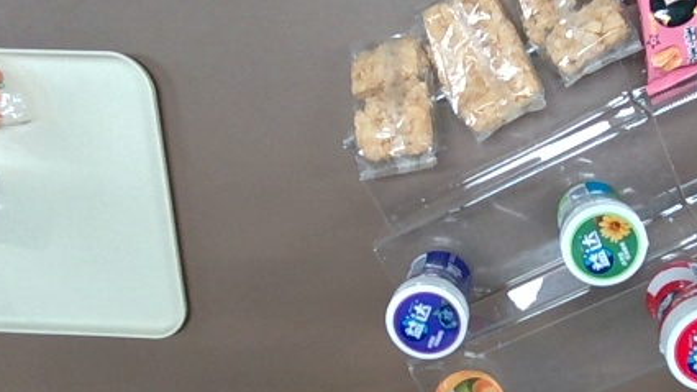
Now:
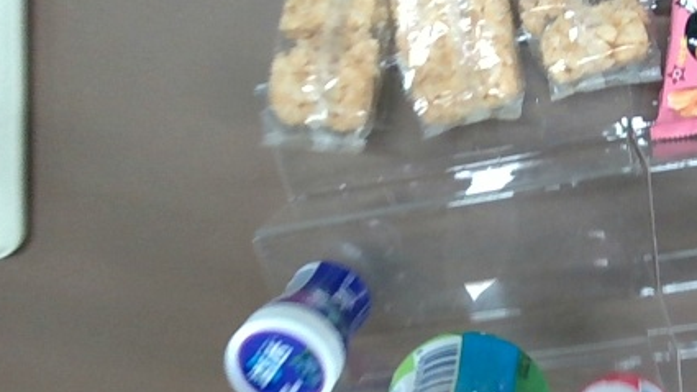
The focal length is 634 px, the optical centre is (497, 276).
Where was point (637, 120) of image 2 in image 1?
[632, 88]
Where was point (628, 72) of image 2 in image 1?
[617, 51]
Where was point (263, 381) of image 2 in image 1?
[417, 333]
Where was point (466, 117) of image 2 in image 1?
[506, 118]
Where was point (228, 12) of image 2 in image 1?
[308, 95]
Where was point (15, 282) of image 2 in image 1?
[185, 351]
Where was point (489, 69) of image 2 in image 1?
[514, 78]
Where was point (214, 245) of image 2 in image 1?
[332, 277]
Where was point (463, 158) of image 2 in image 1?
[508, 154]
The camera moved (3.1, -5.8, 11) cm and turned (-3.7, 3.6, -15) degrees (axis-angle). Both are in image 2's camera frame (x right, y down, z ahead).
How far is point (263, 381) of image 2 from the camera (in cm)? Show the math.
In image 1: (417, 333)
Lens distortion: small
With the camera's turn undone = (417, 333) rotated by (3.7, -3.6, 15) degrees = (370, 265)
Shift in y = 265 - 381 = -116 px
Pixels from centre = 265 - 276 = -11 px
Depth = (focal length * move down - pixels from centre * move ahead) / shift = (634 * (-5.8) - (-11) * 11) / (-116) = (-3677.2 - (-121)) / (-116) = -3556.2 / (-116) = 30.7 cm
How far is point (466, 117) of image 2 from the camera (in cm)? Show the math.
In image 1: (506, 118)
Lens distortion: small
With the camera's turn undone = (506, 118) rotated by (3.7, -3.6, 15) degrees = (513, 77)
Shift in x = 513 - 466 = 47 px
Pixels from centre = 513 - 497 = 16 px
Depth = (focal length * move right - pixels from centre * move ahead) / shift = (634 * 3.1 - 16 * 11) / 47 = (1965.4 - 176) / 47 = 1789.4 / 47 = 38.1 cm
